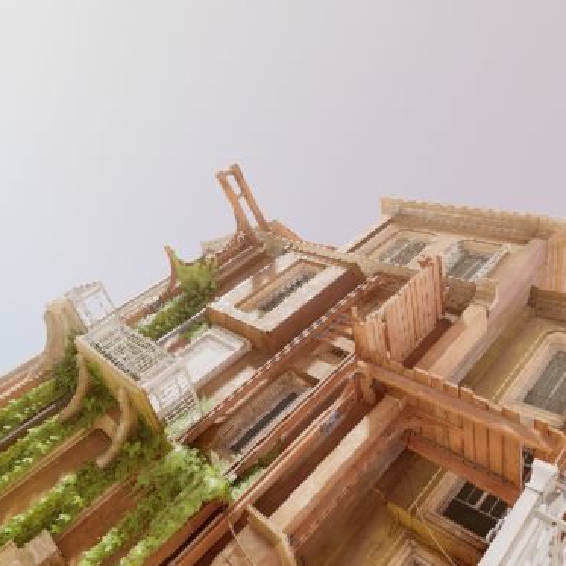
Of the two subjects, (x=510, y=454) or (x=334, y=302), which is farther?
(x=334, y=302)

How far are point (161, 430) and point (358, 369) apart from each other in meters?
4.61

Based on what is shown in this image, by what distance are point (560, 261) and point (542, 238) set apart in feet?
3.79

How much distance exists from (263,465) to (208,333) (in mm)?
5155

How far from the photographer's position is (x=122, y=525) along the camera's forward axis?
9268mm

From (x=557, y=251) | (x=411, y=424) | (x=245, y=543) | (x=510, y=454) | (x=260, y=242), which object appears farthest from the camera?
(x=260, y=242)

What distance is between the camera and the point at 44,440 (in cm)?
1175

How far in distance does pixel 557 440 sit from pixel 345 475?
3743 millimetres

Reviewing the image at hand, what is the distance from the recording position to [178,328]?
49.7 ft

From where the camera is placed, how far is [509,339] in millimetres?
14495

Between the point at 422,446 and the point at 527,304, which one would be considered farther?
the point at 527,304

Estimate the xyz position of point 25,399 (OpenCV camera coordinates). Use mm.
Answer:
(-7258, 3290, 13041)

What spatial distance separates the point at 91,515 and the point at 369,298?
9.38 meters

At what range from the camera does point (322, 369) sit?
12.7 meters

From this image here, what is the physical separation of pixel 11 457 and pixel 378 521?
873cm

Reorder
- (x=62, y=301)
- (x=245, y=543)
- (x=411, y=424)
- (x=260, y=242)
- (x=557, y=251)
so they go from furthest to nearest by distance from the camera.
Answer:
(x=260, y=242), (x=557, y=251), (x=62, y=301), (x=411, y=424), (x=245, y=543)

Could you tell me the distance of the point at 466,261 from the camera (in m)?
16.1

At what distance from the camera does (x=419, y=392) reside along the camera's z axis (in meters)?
10.2

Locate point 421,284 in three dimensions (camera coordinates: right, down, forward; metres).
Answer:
(3.30, 0.03, 12.28)

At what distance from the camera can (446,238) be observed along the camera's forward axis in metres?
16.7

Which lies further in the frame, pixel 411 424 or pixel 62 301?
pixel 62 301

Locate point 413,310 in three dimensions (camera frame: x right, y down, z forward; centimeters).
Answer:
(312, 67, 1231)

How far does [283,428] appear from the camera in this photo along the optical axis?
1090 centimetres
